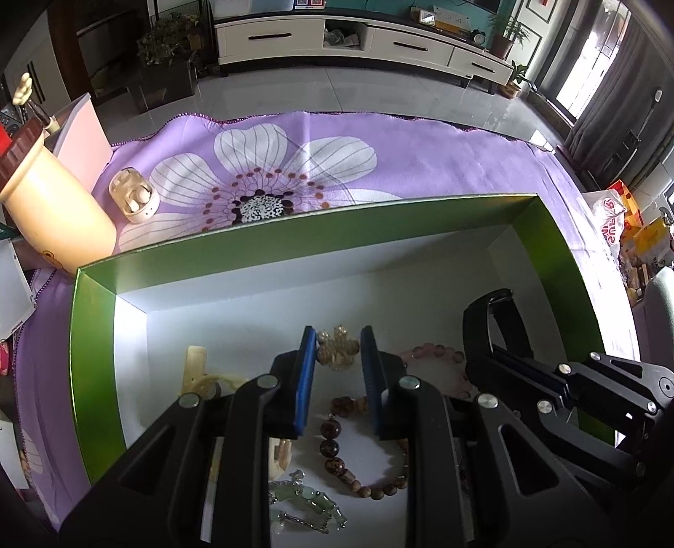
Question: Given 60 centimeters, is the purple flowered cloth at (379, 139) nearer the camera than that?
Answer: Yep

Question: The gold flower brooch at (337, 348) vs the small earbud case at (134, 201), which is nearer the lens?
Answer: The gold flower brooch sits closer.

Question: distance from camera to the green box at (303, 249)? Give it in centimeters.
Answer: Around 12.3 centimeters.

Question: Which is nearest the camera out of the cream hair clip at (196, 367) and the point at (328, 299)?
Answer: Closer: the cream hair clip at (196, 367)

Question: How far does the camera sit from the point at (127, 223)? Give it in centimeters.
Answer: Approximately 17.2 centimeters.

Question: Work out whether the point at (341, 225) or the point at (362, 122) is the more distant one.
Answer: I think the point at (362, 122).

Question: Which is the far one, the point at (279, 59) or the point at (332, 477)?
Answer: The point at (279, 59) is deeper.

